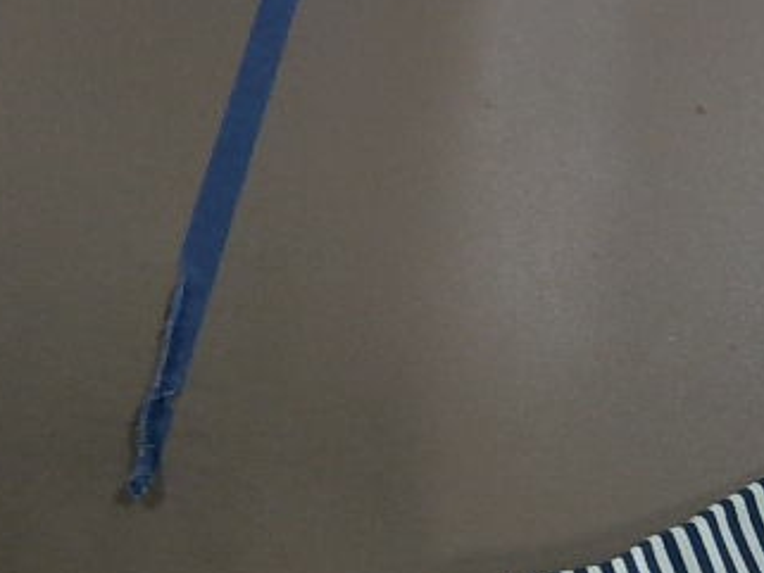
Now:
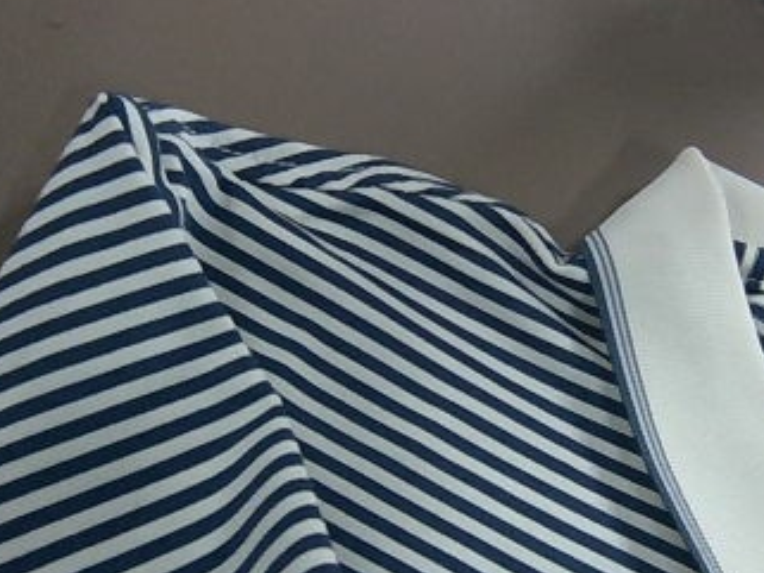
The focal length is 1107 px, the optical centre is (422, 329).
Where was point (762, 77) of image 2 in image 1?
out of view
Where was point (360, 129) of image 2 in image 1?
out of view
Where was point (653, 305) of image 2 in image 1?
out of view
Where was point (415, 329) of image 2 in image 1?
out of view
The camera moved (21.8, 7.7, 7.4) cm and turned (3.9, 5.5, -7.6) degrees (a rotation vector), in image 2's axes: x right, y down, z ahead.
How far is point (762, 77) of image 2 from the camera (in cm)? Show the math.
Match in image 1: out of view, so can't triangulate
Estimated depth ≈ 30.8 cm
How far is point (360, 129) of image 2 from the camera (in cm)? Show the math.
Match in image 1: out of view, so can't triangulate
Estimated depth ≈ 26.6 cm
